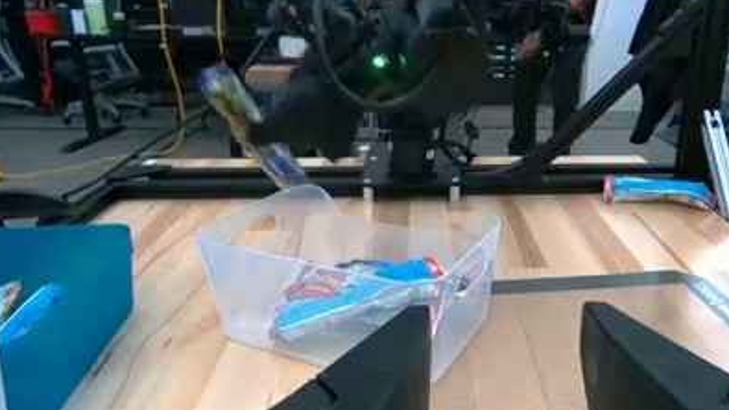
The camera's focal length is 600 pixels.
Query: What's the distance to pixel x=224, y=277 from the camera position? No need to be exact.
Result: 439 mm
Query: Tell me the distance from the viewpoint to pixel x=266, y=335. No need to be exact.
Result: 437 mm
Query: Give the depth of pixel x=176, y=50 relative to the camera. No need to be exact.
Result: 3830 mm
Query: How distant is pixel x=678, y=303 from pixel x=606, y=370? No need to be exact.
Result: 445 mm
